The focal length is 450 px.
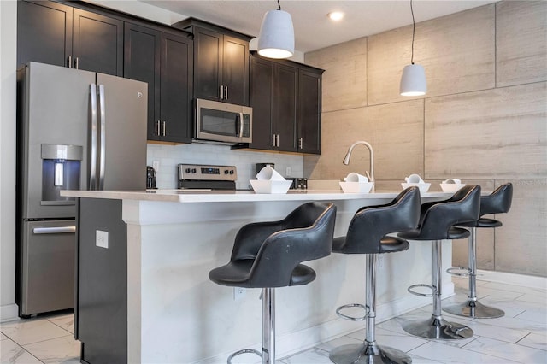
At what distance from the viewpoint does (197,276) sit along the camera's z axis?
2.22 m

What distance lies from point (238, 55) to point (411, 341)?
3.69 meters

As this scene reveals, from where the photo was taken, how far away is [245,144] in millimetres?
5480

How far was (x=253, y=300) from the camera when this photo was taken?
245 cm

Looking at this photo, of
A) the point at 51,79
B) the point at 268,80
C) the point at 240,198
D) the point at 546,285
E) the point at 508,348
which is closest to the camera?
the point at 240,198

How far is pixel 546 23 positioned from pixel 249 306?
4084 mm

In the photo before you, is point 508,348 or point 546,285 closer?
point 508,348

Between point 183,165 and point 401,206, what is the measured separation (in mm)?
3206

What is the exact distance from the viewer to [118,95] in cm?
369

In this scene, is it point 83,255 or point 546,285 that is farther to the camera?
point 546,285

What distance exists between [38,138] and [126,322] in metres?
1.87

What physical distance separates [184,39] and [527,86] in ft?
11.6

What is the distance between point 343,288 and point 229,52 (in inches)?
126

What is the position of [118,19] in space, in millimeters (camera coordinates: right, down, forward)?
(-1436, -1508, 4180)

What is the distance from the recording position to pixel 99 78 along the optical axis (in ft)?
11.8

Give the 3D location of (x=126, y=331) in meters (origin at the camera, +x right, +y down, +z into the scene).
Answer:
(-0.68, 0.69, 2.08)

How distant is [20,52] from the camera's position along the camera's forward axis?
3557 millimetres

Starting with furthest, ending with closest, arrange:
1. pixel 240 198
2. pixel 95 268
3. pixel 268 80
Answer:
pixel 268 80 > pixel 95 268 > pixel 240 198

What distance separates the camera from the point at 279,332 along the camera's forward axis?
8.50ft

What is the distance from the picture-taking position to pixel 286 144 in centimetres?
595

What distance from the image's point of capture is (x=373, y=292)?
2.52 metres

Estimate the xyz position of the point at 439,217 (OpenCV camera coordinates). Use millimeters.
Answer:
(1046, 223, 2840)

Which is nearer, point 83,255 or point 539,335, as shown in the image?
point 83,255
